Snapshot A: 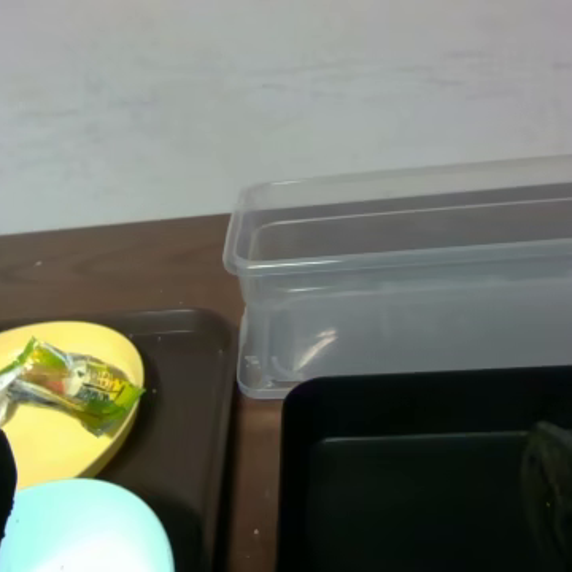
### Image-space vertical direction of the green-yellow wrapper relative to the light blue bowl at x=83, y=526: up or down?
Up.

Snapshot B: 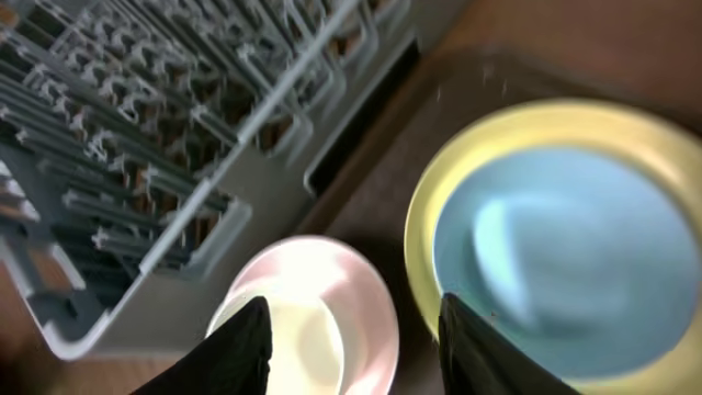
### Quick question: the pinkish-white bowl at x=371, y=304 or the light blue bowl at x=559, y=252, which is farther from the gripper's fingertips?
The light blue bowl.

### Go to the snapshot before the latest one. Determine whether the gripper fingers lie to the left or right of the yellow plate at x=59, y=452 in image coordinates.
Right.

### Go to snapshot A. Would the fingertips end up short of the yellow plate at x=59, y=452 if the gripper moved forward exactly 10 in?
Nope.

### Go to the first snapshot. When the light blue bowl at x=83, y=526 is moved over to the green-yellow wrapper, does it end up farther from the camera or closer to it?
Farther.

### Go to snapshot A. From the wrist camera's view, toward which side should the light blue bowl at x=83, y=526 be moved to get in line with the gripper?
Right.

